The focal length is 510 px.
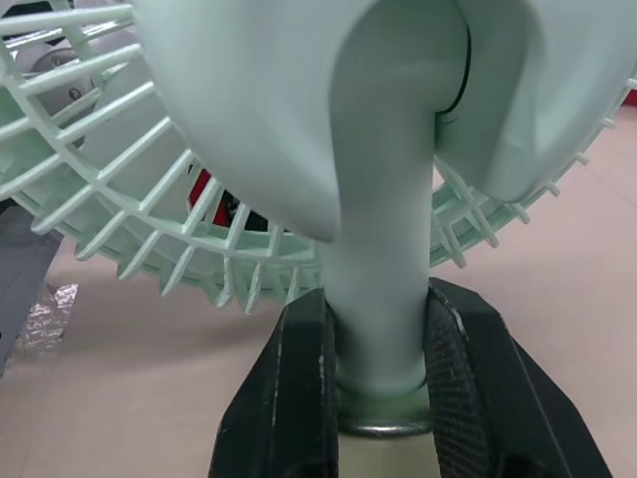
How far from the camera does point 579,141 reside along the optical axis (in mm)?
60

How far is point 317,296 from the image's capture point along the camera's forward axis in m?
0.09

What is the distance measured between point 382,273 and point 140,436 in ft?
0.58

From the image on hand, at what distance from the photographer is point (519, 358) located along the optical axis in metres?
0.07

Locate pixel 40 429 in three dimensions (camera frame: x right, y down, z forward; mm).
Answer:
(-121, 83, 219)

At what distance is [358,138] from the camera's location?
6.4cm

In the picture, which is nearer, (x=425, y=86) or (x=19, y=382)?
(x=425, y=86)

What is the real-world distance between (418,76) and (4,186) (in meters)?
0.07

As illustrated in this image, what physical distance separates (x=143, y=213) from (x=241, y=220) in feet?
0.06

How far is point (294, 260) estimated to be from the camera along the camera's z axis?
0.10m

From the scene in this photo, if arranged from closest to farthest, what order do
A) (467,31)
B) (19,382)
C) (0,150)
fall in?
(467,31)
(0,150)
(19,382)

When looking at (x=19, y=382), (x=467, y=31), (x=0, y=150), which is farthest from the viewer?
(x=19, y=382)

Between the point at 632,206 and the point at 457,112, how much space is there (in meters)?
0.33

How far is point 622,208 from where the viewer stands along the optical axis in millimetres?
330

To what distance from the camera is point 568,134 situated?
0.190 feet

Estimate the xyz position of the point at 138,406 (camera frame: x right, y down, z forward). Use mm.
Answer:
(-81, 75, 225)

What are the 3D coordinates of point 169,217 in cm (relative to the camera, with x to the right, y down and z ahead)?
(-2.8, -0.4, 9.5)

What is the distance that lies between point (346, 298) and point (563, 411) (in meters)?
0.04

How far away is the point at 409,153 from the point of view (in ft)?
0.22

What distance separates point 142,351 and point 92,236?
0.18 metres

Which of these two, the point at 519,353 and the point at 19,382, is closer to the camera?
the point at 519,353

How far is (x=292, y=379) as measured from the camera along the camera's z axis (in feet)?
0.22

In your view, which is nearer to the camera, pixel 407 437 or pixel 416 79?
pixel 416 79
